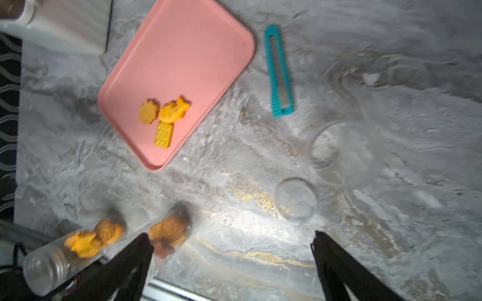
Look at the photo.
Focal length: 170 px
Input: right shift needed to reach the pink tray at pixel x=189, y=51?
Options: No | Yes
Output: No
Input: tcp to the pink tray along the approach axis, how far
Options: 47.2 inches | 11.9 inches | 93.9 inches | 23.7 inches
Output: 11.9 inches
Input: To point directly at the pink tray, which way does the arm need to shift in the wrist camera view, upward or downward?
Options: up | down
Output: up
